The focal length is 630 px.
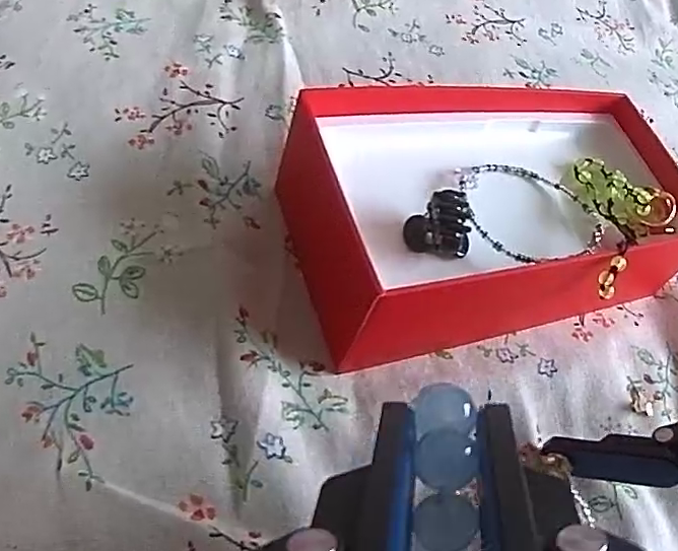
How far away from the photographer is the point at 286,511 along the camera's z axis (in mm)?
189

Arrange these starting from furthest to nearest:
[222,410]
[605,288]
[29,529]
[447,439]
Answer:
[605,288]
[222,410]
[29,529]
[447,439]

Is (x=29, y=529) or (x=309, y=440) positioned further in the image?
(x=309, y=440)

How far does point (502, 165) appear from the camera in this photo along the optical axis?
0.26 m

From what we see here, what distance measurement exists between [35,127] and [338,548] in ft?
0.79

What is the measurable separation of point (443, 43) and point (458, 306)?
205mm

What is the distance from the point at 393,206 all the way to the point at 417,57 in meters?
0.14

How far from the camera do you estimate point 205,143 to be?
0.26 m

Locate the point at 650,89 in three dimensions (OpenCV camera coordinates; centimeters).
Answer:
(21.2, -13.0, 38.0)

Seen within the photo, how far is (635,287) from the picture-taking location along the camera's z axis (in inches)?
10.47

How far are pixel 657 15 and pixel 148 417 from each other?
467mm

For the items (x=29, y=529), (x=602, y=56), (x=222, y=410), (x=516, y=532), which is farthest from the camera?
(x=602, y=56)

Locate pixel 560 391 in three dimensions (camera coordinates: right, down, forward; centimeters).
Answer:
(9.0, 4.8, 24.3)

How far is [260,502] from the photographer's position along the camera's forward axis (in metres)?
0.19

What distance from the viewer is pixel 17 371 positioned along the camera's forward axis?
7.69 inches

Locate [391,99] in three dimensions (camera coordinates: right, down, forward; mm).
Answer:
(20, -71, 244)

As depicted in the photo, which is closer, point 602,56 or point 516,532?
point 516,532

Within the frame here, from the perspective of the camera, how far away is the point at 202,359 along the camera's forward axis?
0.697 feet

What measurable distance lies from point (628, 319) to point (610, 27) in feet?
0.83

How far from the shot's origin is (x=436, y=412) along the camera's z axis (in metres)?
0.12

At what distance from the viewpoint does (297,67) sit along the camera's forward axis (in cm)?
30.7

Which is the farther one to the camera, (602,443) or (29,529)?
(602,443)

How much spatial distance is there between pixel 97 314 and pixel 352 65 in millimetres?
188
